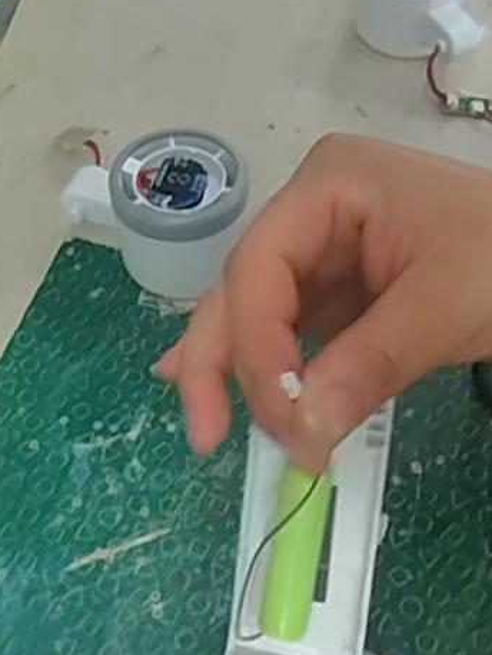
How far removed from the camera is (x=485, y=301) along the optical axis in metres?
0.195

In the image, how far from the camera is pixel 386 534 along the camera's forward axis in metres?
0.316

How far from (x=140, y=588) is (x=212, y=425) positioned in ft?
0.387

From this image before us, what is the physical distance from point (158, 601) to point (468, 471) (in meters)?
0.133

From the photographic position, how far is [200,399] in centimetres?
21.7

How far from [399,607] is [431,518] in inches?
1.49

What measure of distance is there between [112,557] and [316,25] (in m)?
0.335

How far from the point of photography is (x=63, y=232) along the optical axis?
0.395 metres

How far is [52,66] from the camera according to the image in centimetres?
45.6

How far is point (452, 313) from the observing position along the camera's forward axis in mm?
190

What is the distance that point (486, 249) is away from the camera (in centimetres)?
19.7

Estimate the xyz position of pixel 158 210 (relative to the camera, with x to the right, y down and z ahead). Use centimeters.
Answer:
(-3.6, -4.7, 33.7)

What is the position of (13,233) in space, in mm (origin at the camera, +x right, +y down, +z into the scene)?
(-113, -45, 394)

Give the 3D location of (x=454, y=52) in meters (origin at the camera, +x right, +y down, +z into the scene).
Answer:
(0.110, -0.146, 0.444)

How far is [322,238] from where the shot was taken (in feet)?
0.630

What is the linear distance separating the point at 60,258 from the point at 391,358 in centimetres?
24.0

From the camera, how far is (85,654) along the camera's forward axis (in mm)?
290

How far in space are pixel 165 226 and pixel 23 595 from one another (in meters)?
0.153
